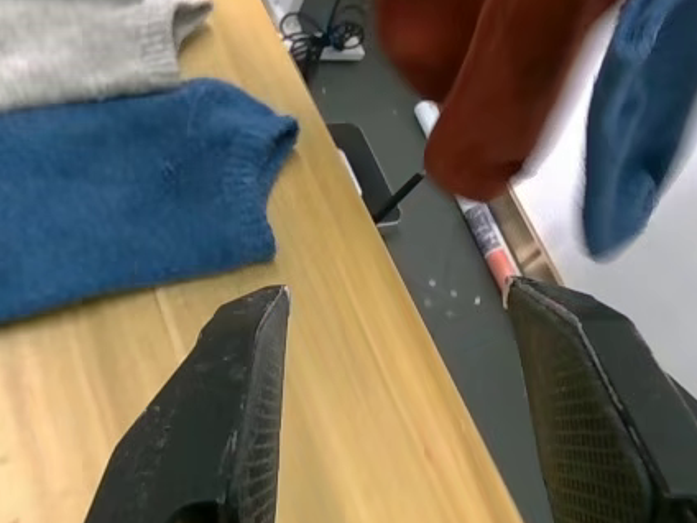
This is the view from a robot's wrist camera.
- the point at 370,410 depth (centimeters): 25.8
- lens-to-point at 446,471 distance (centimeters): 25.9
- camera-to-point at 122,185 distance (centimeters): 25.5
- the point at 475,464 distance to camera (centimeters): 26.6
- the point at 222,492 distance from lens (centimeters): 6.0
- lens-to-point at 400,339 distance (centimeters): 27.9
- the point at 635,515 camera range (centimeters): 6.2
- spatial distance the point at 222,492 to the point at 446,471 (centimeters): 21.5
